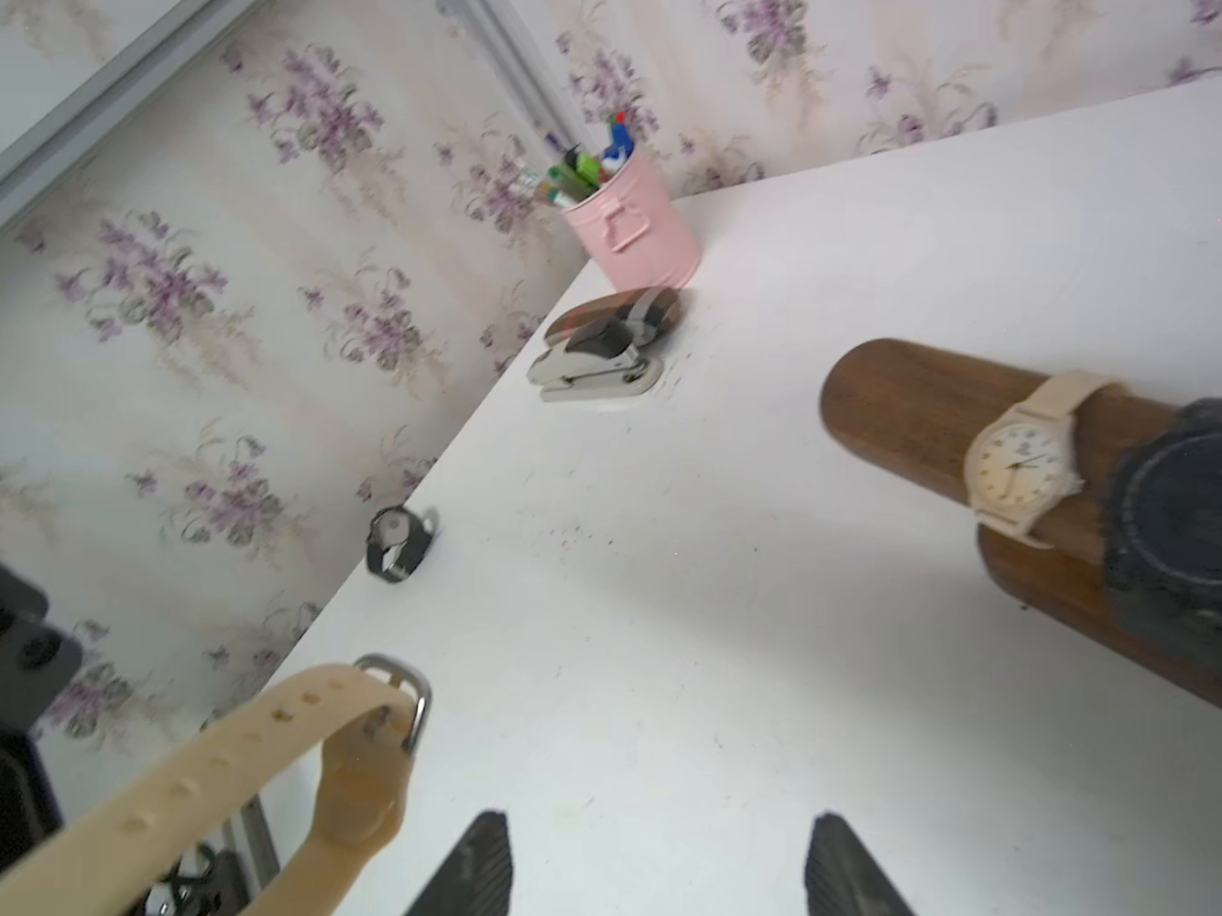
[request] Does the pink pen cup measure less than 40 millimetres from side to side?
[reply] no
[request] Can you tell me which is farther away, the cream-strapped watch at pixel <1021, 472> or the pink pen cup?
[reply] pink pen cup
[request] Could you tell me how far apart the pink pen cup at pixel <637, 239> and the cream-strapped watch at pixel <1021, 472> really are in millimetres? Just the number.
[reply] 435
